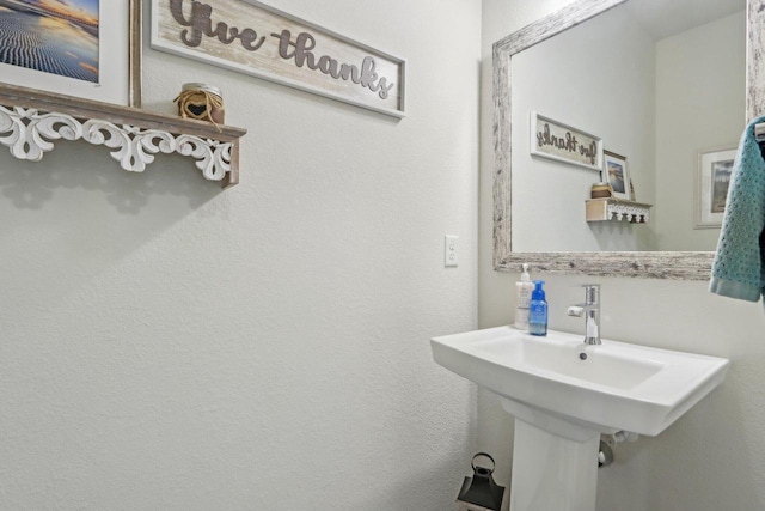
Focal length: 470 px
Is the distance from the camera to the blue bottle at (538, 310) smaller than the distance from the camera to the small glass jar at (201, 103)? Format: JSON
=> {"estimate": false}
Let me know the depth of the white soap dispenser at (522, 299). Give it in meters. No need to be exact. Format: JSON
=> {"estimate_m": 1.37}
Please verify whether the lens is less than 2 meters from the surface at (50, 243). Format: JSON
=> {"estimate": true}
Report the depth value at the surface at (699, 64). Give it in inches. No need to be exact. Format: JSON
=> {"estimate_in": 44}
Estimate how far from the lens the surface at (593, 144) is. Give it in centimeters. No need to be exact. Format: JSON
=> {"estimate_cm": 130}
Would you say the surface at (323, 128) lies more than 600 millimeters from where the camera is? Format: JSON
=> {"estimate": true}
